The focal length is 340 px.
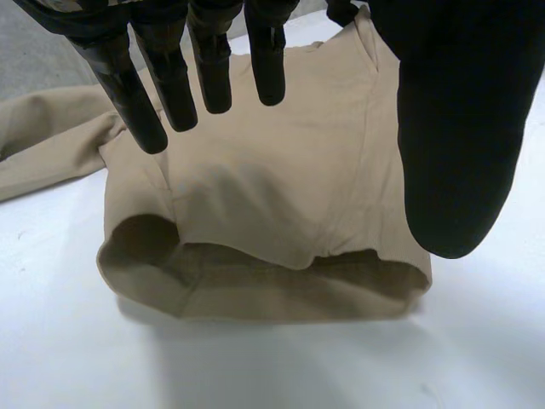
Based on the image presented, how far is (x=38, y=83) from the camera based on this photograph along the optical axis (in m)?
0.64

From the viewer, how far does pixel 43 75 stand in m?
0.63

